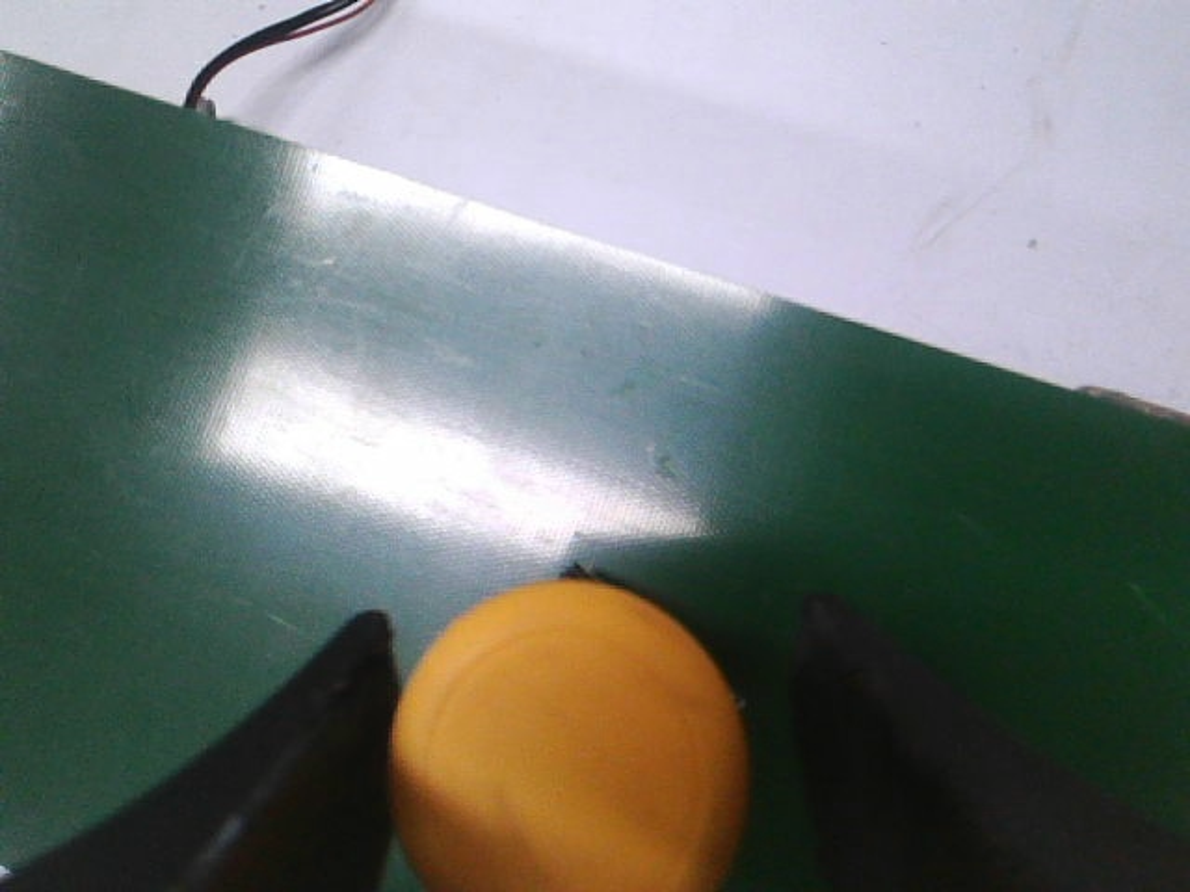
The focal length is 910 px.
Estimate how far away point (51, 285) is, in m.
0.187
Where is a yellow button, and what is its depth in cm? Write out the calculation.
Position in the image: (571, 747)
Edges: (393, 735), (744, 735)
Apparent size = 744 - 393 = 351 px
Physical size ≈ 3.8 cm
Distance from the camera = focal length · physical size / apparent size = 910 · 3.8 / 351 = 9.9 cm
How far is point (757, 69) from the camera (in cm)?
26.2
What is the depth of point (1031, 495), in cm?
16.6
